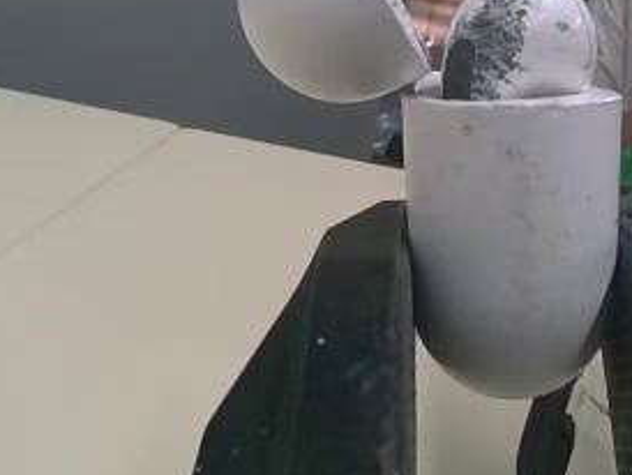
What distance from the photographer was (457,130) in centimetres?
7.9

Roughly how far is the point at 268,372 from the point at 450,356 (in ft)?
0.076

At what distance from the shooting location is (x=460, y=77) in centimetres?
8.3

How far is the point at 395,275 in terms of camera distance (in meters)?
0.078

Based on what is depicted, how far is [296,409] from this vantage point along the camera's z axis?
6.7 centimetres

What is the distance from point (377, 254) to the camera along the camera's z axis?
82mm

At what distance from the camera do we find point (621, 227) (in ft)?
0.277

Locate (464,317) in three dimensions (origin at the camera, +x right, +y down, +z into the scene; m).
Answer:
(0.014, 0.007, 0.084)

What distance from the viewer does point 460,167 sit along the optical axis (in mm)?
80

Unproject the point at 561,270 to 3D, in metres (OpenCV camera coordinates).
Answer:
(0.022, 0.003, 0.080)

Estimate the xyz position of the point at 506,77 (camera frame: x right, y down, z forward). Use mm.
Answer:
(17, -15, 80)

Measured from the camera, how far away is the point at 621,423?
80 mm

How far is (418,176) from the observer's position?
0.279 ft
